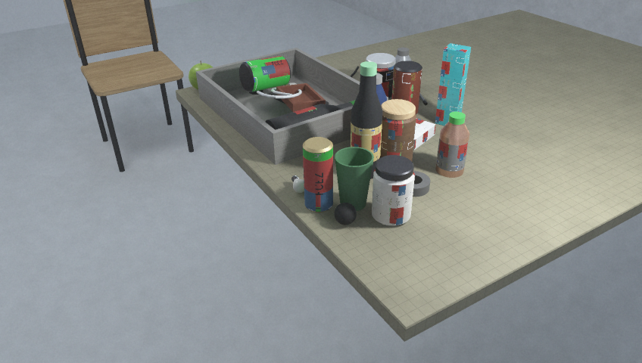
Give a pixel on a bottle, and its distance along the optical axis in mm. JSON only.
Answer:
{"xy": [453, 147], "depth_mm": 1048}

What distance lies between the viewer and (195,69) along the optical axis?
1413 millimetres

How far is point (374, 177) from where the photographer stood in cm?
92.8

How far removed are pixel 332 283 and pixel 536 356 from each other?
77.1 cm

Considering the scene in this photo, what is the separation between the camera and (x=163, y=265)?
2233 millimetres

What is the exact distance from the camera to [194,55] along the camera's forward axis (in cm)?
424.4

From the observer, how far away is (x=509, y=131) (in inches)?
49.01

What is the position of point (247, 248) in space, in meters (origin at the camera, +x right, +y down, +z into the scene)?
(-0.313, 0.287, 2.313)

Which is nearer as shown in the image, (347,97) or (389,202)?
(389,202)

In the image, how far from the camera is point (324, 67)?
4.587 ft

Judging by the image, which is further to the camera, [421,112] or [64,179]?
[64,179]

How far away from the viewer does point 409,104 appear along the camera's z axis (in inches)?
41.82

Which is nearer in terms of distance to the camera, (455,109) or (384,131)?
(384,131)

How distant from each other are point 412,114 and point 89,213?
1972mm

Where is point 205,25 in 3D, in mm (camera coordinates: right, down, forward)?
(-1041, -1410, 4877)

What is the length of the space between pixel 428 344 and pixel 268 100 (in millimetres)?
1046

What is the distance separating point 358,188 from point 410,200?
0.094 meters

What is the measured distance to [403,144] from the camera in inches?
41.90
